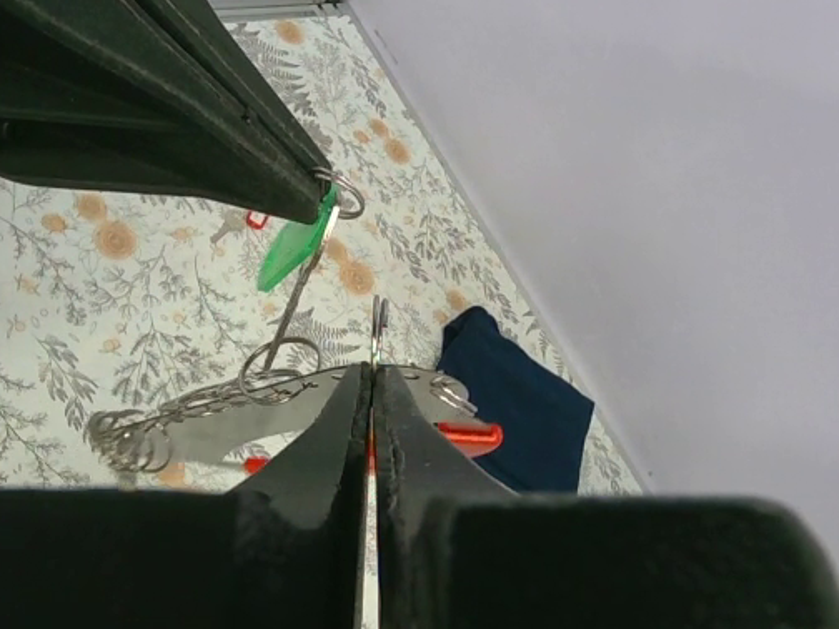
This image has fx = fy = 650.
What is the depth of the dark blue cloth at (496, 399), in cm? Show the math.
Actual size ≈ 21.7 cm
Endpoints: (443, 354), (578, 470)
Size in the image = √((578 - 443)² + (470 - 354)²) = 178 px
Depth = focal length × actual size / size in the image = 650 × 21.7 / 178 = 79.2 cm
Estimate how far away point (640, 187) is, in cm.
74.8
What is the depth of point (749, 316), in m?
0.706
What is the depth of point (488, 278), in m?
0.867
